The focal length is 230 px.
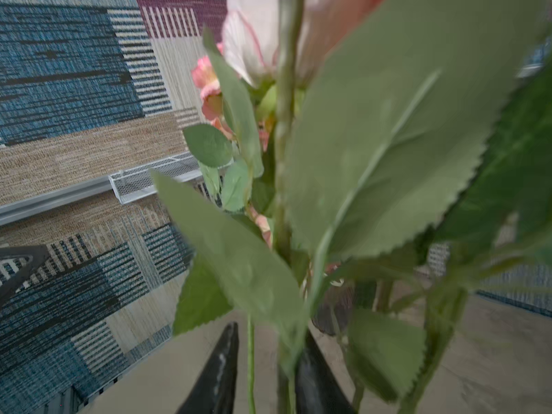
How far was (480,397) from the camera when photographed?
13.61 inches

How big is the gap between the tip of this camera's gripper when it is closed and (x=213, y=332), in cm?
55.4

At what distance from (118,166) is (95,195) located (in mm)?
79

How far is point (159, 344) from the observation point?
2.068ft

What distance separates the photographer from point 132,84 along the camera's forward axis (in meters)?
0.529

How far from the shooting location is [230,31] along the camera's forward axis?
0.100 metres

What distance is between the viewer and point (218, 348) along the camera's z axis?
3.04 inches

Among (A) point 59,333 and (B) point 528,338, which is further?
(A) point 59,333

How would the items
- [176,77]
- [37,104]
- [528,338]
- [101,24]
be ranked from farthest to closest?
[176,77]
[101,24]
[37,104]
[528,338]

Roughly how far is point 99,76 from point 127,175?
208 mm

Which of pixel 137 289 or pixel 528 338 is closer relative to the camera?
pixel 528 338

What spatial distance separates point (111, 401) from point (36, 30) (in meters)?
0.701

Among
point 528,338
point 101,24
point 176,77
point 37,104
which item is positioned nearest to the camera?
point 528,338

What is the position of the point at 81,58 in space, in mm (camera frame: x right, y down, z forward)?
(-408, -290, 464)

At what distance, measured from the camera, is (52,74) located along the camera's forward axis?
44.0cm

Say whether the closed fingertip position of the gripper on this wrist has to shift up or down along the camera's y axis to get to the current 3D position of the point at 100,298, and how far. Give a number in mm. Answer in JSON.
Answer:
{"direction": "down", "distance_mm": 157}

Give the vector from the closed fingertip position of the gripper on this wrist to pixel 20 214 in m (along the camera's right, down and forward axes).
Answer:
(-0.476, -0.036, 0.321)

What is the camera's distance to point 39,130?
1.439ft

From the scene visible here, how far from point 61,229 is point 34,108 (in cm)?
23.0

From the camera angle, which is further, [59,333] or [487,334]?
[59,333]

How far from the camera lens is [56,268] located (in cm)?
48.2

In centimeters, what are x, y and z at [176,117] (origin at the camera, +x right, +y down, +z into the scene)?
(-26.4, -21.9, 59.9)

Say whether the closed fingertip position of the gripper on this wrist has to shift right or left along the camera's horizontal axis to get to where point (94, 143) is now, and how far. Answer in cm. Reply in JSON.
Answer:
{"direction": "left", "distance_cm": 39.8}

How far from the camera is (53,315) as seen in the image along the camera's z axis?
0.488 m

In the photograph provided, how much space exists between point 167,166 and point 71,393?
53.3cm

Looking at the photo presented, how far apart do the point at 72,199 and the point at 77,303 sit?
0.229 metres

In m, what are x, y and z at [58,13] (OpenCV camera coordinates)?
(-0.428, -0.356, 0.434)
